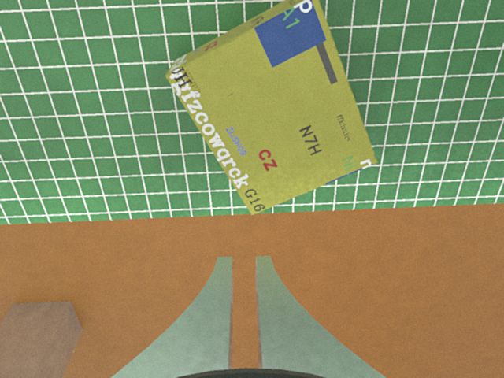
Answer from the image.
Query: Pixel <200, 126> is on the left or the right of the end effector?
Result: Left.
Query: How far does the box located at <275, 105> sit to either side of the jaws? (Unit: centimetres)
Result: About 1.9 centimetres to the right, I think.
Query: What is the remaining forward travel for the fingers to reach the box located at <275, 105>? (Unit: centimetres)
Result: 11.1 centimetres along the approach axis.
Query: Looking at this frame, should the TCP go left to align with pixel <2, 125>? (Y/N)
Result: Y
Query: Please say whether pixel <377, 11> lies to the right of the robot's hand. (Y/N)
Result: Y
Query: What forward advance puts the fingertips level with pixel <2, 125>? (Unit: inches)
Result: Roughly 5.8 inches.
